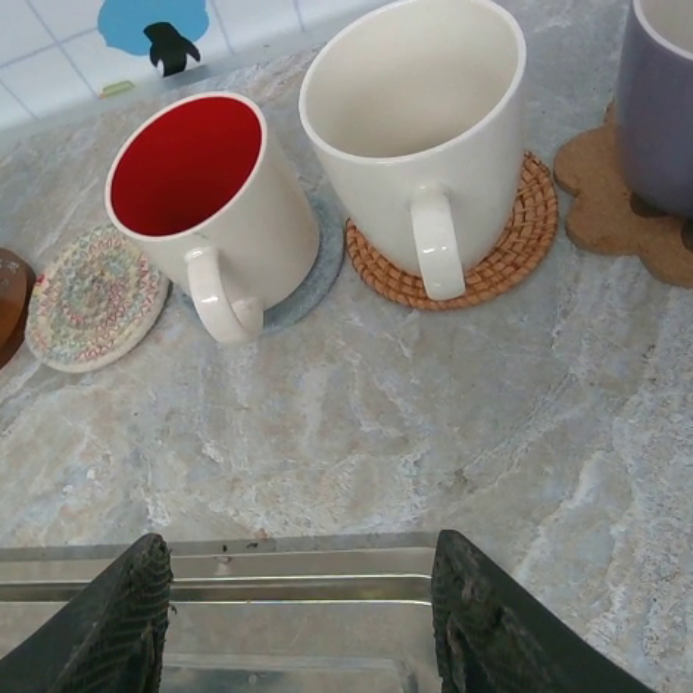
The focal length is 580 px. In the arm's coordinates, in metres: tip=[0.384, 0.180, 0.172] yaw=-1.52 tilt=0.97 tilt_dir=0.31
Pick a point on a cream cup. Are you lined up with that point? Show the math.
Cream cup: pixel (417, 125)
Going straight down, the gripper lands at: (440, 611)
Offset right in the picture ≈ 0.020 m (measured in the arm's xy plane; from this camera angle, the point appears left of the landing spot)
Offset up in the picture ≈ 0.201 m
Picture right, in the arm's axes = (cos(yaw), sin(yaw)) = (cos(-1.52), sin(-1.52)) = (0.051, -0.999)
Picture up, in the arm's axes = (-sin(yaw), cos(yaw)) = (0.999, 0.051)
Move = offset right · picture right + offset up · picture up = 0.020 · (0.051, -0.999) + 0.201 · (0.999, 0.051) = (0.202, -0.010) m
New position = tip + move = (0.384, 0.180) + (0.202, -0.010) = (0.586, 0.170) m
Distance to move = √(0.202² + (-0.010)²) = 0.202 m
Lined up (within 0.02 m)? 0.202 ≥ 0.02, so no
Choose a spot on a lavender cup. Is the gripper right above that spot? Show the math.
Lavender cup: pixel (689, 103)
Going straight down, the gripper lands at: (440, 611)
Offset right in the picture ≈ 0.113 m
Offset up in the picture ≈ 0.155 m
Picture right, in the arm's axes = (cos(yaw), sin(yaw)) = (cos(-1.52), sin(-1.52)) = (0.051, -0.999)
Picture up, in the arm's axes = (-sin(yaw), cos(yaw)) = (0.999, 0.051)
Move = offset right · picture right + offset up · picture up = 0.113 · (0.051, -0.999) + 0.155 · (0.999, 0.051) = (0.161, -0.105) m
New position = tip + move = (0.384, 0.180) + (0.161, -0.105) = (0.545, 0.075) m
Distance to move = √(0.161² + (-0.105)²) = 0.192 m
Lined up (within 0.02 m)? 0.192 ≥ 0.02, so no
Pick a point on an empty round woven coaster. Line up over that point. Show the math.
Empty round woven coaster: pixel (96, 297)
Going straight down, the gripper lands at: (440, 611)
Offset right in the picture ≈ -0.191 m
Offset up in the picture ≈ 0.183 m
Picture right, in the arm's axes = (cos(yaw), sin(yaw)) = (cos(-1.52), sin(-1.52)) = (0.051, -0.999)
Picture up, in the arm's axes = (-sin(yaw), cos(yaw)) = (0.999, 0.051)
Move = offset right · picture right + offset up · picture up = -0.191 · (0.051, -0.999) + 0.183 · (0.999, 0.051) = (0.173, 0.200) m
New position = tip + move = (0.384, 0.180) + (0.173, 0.200) = (0.557, 0.380) m
Distance to move = √(0.173² + 0.200²) = 0.264 m
Already lined up (within 0.02 m)? 0.264 ≥ 0.02, so no
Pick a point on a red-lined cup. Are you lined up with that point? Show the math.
Red-lined cup: pixel (197, 199)
Going straight down, the gripper lands at: (440, 611)
Offset right in the picture ≈ -0.102 m
Offset up in the picture ≈ 0.206 m
Picture right, in the arm's axes = (cos(yaw), sin(yaw)) = (cos(-1.52), sin(-1.52)) = (0.051, -0.999)
Picture up, in the arm's axes = (-sin(yaw), cos(yaw)) = (0.999, 0.051)
Move = offset right · picture right + offset up · picture up = -0.102 · (0.051, -0.999) + 0.206 · (0.999, 0.051) = (0.201, 0.112) m
New position = tip + move = (0.384, 0.180) + (0.201, 0.112) = (0.585, 0.292) m
Distance to move = √(0.201² + 0.112²) = 0.230 m
Lined up (within 0.02 m)? 0.230 ≥ 0.02, so no
